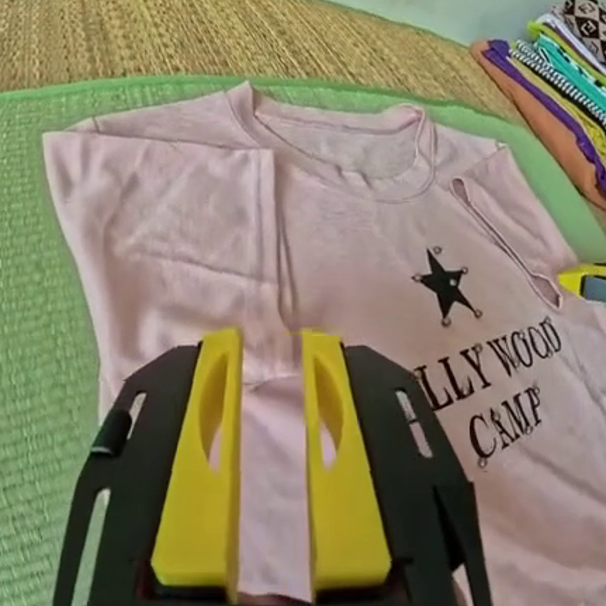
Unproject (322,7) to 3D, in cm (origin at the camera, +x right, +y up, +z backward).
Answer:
(3.6, 43.3, -49.7)

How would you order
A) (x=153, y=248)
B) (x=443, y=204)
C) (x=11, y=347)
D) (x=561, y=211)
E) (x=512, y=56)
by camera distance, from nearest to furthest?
(x=11, y=347) < (x=153, y=248) < (x=443, y=204) < (x=561, y=211) < (x=512, y=56)

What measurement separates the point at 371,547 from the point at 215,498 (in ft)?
0.101

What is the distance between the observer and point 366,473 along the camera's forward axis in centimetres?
7.6

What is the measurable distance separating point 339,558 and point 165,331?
0.532 ft

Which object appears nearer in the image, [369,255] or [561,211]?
[369,255]

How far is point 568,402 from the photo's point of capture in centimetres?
29.7

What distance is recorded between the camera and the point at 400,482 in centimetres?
7.4

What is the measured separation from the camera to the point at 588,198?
1.825ft

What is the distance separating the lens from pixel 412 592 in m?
0.054

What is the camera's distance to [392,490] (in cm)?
7.3

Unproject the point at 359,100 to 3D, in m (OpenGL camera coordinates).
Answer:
(0.061, 0.212, -0.390)

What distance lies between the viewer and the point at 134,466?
0.073 m

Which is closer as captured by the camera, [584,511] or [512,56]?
[584,511]

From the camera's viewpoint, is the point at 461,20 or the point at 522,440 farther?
the point at 461,20

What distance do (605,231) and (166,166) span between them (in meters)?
0.657

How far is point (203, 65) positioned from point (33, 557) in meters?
0.393

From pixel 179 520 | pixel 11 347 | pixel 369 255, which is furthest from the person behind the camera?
pixel 369 255

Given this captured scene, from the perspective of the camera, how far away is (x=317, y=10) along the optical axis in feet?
1.581

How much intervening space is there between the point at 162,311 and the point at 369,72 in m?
0.401

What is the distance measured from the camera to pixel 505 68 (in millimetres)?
610

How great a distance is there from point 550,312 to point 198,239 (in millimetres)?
325

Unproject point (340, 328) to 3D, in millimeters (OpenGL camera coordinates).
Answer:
(24, -15, -244)
